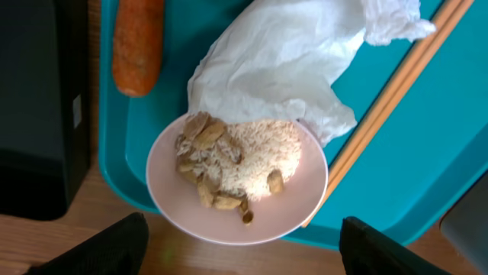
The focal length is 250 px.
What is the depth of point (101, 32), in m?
0.148
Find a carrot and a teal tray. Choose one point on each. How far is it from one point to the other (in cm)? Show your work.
Carrot: at (138, 37), depth ≈ 13.9 cm
Teal tray: at (422, 161), depth ≈ 21.2 cm
Offset across the image ≈ 22.7 cm
Depth offset = 21.2 − 13.9 = 7.3 cm
Straight-line distance = √(offset across the image² + depth offset²) = √(22.7² + 7.3²) = 23.8 cm
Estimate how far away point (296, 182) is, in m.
0.196
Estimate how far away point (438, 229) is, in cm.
25.9
